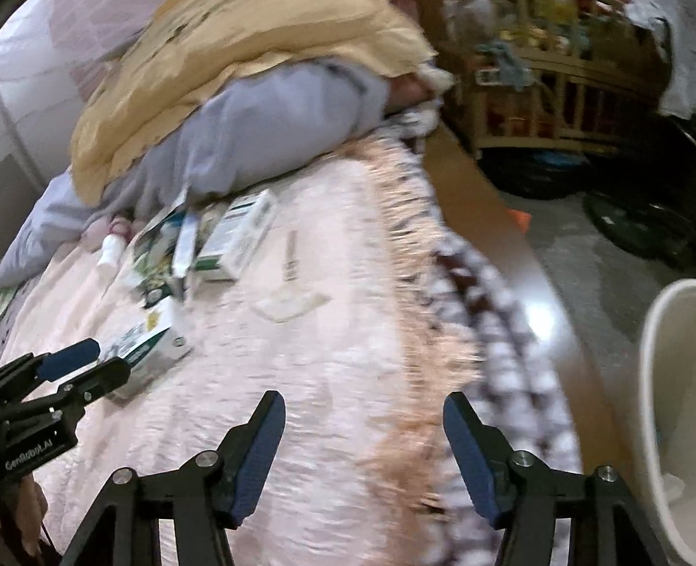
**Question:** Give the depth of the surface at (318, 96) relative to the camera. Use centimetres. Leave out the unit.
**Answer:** 30.7

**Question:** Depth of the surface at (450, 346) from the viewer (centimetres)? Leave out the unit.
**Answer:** 16.9

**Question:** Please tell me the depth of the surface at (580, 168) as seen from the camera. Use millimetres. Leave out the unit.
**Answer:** 800

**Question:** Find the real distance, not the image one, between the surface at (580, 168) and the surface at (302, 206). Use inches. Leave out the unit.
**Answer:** 40.9

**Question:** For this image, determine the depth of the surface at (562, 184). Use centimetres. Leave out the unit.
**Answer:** 85.0

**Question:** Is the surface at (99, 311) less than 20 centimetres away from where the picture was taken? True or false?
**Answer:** False.

